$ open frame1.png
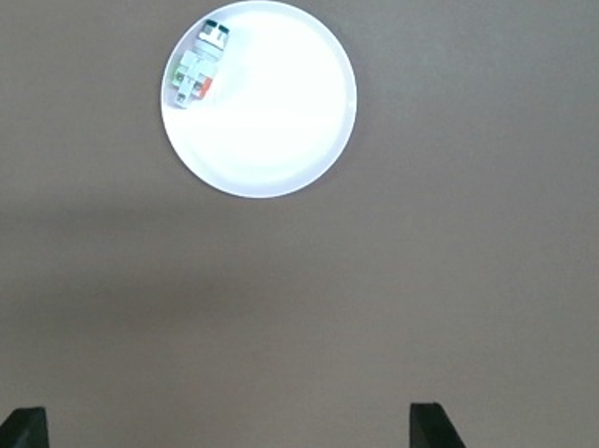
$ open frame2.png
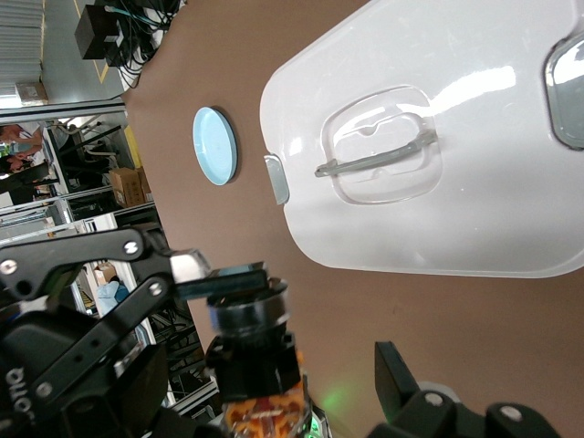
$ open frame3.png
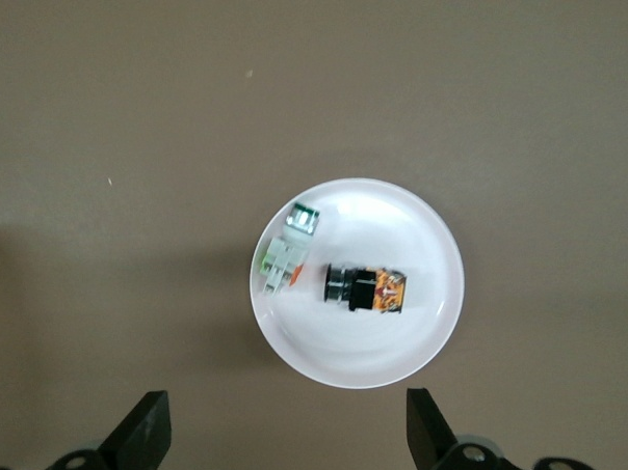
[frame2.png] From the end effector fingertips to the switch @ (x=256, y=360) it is 2.5 cm.
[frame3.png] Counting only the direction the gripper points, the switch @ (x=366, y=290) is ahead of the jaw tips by 17.2 cm.
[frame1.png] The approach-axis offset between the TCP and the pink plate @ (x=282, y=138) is 44.0 cm.
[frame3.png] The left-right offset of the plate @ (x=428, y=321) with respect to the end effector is 11.2 cm to the right.
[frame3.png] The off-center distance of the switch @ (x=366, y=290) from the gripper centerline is 5.6 cm to the right.
